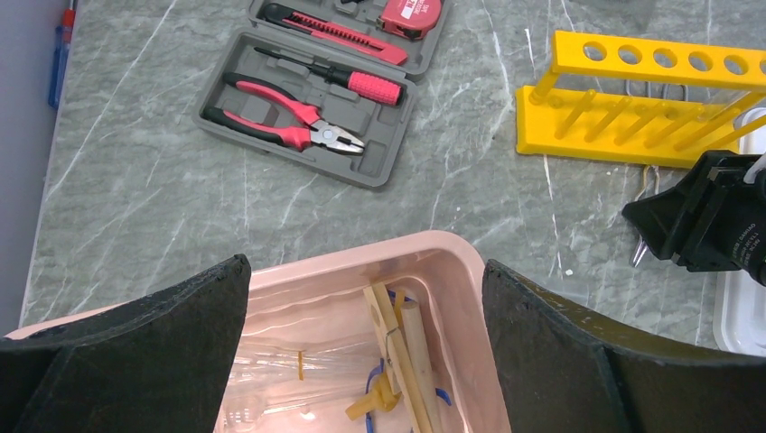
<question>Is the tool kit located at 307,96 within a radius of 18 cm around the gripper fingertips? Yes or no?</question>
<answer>No</answer>
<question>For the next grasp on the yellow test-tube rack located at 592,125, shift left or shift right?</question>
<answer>It's right for the yellow test-tube rack located at 592,125.</answer>
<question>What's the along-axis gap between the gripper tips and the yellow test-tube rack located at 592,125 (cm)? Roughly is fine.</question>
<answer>Something like 26 cm.</answer>
